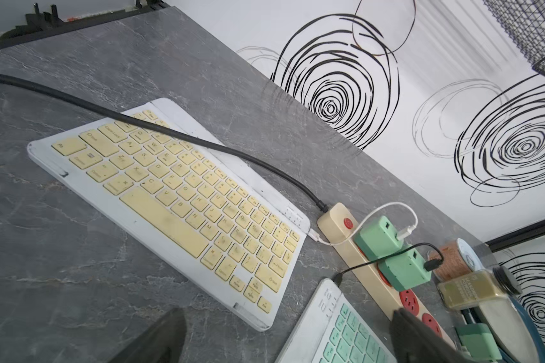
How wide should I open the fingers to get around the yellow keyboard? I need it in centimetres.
12.1

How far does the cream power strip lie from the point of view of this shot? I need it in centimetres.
29.6

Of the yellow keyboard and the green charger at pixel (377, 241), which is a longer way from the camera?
green charger

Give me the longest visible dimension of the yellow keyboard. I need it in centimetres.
24.0

